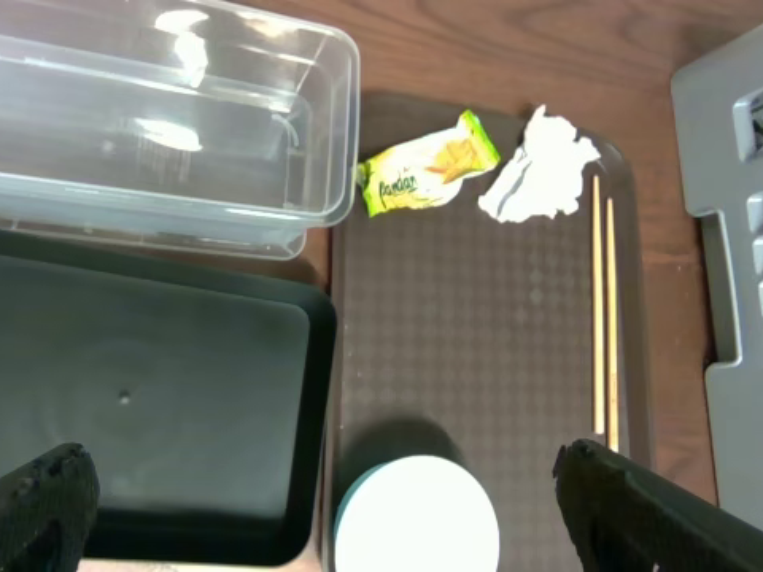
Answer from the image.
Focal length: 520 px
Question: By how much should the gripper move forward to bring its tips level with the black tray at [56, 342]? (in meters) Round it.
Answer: 0.22

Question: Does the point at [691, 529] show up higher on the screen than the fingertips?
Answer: no

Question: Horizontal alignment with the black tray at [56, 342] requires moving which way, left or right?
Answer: left

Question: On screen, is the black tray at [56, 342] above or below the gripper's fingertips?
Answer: above

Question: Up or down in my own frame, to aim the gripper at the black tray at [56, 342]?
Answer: down

